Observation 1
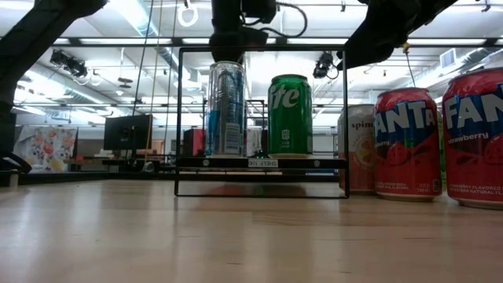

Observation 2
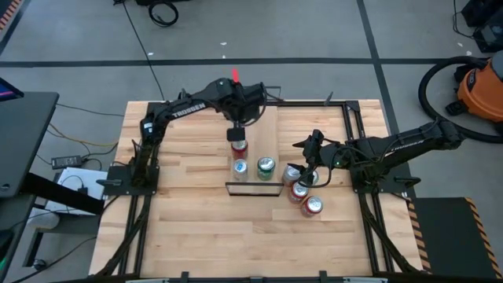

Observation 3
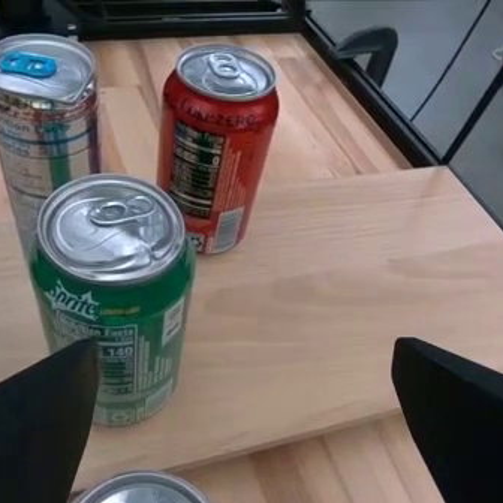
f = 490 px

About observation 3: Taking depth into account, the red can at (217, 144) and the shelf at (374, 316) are 16.1 centimeters apart.
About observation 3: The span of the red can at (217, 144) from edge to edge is 6.0 centimeters.
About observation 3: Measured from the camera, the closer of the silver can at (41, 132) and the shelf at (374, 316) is the silver can.
